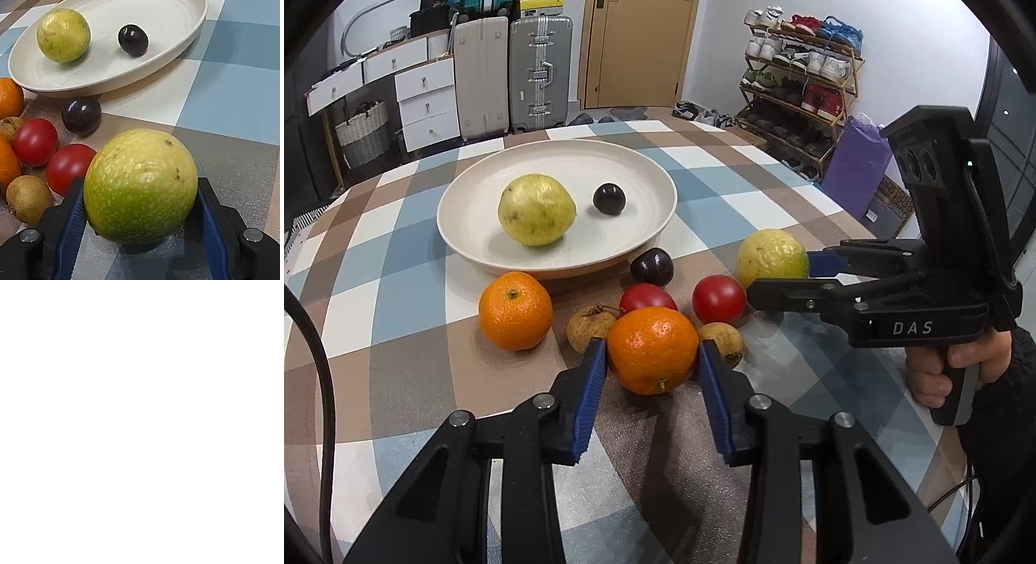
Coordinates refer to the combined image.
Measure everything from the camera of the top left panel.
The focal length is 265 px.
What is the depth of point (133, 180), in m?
0.093
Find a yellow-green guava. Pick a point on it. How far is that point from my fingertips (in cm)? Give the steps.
Where the fingertips would meet: pixel (142, 194), depth ≈ 12.9 cm
Yellow-green guava: pixel (140, 187), depth ≈ 9.2 cm
Forward = object depth - fingertip depth = 9.2 - 12.9 = -3.7 cm
Right of the fingertips ≈ -0.1 cm
Down from the fingertips ≈ -1.3 cm
Total distance = sqrt(forward^2 + right^2 + down^2) = sqrt((-3.7)^2 + (-0.1)^2 + (-1.3)^2) = 3.9 cm
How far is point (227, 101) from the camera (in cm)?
16.6
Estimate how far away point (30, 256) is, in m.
0.069
